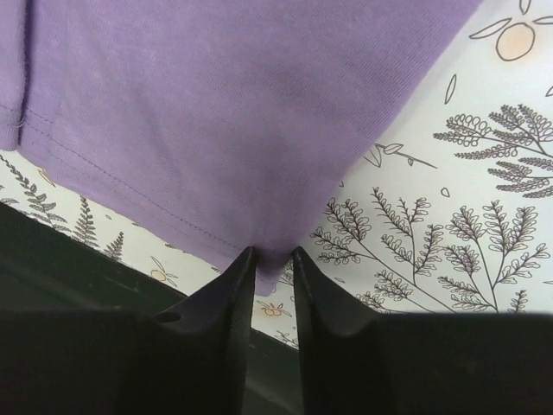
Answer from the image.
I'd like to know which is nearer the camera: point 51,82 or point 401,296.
Point 51,82.
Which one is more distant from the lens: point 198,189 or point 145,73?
Point 198,189.
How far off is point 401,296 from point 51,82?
About 16.7 cm.
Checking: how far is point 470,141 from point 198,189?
About 10.0 cm.
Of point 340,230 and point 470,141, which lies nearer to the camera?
Point 470,141.
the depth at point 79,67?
About 11.8 cm.
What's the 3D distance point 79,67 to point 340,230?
About 11.4 cm.
